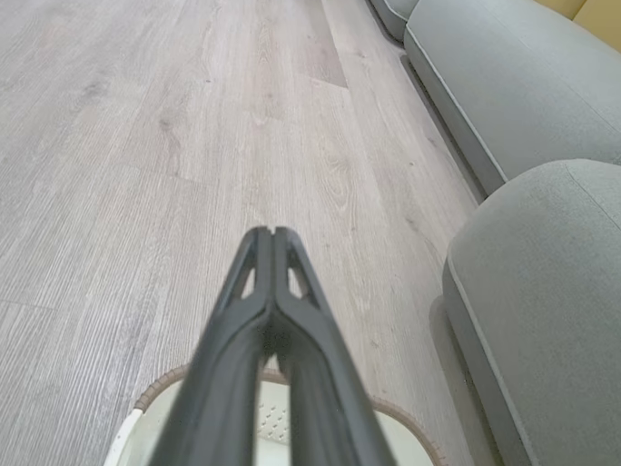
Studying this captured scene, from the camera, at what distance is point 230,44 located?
49.48 inches

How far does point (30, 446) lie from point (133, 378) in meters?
0.121

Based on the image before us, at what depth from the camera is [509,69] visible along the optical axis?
1.077m

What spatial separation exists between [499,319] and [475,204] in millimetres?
557

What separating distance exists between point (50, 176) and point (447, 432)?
711 millimetres

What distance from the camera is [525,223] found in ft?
1.967

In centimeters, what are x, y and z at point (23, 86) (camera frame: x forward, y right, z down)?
(80.6, -56.5, -28.5)

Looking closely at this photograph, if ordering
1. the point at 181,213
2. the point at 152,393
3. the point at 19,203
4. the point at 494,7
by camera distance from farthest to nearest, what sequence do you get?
the point at 494,7, the point at 181,213, the point at 19,203, the point at 152,393

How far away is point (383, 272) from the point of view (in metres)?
0.823

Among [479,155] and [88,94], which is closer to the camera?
[88,94]

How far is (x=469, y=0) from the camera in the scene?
1.327 meters

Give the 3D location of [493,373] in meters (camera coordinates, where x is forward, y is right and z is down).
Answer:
(0.598, 0.232, 0.178)

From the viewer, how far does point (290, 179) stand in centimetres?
91.1

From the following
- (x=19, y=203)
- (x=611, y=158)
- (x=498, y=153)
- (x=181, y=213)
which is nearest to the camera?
(x=19, y=203)

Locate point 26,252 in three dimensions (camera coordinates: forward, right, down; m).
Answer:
(0.587, -0.389, 0.028)

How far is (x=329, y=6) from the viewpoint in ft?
6.074

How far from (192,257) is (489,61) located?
94.1 cm

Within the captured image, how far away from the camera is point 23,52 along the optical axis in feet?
2.876

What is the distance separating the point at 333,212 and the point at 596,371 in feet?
1.690

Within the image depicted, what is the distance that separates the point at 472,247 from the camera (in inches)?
26.60

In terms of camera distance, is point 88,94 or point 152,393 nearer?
point 152,393

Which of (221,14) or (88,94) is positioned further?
(221,14)

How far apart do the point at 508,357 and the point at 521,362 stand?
0.020 metres
